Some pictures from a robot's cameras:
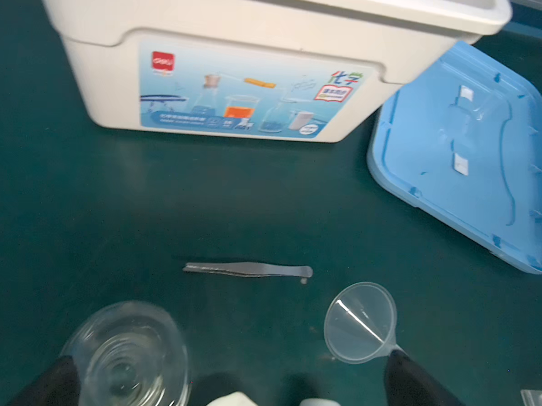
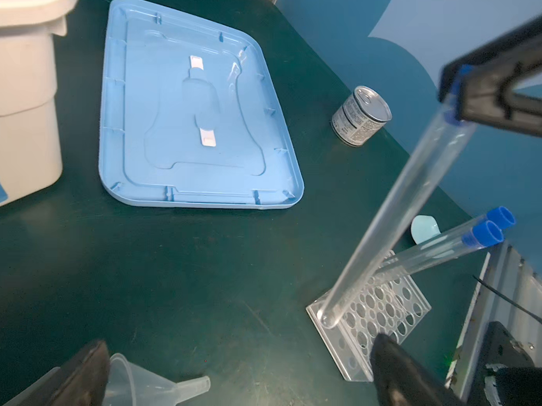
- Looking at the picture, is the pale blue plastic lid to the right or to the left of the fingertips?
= left
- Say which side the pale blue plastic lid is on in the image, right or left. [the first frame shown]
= right
